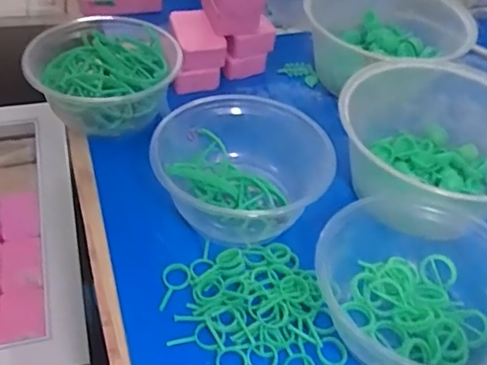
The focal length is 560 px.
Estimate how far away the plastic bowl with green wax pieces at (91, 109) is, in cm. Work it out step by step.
Opposite edges: (21, 66), (181, 66)
True span ≈ 14.7 cm
Span in pixels = 181 − 21 = 160 px
Distance from the camera = focal length × true span / span in pixels = 560 × 14.7 / 160 = 51.5 cm
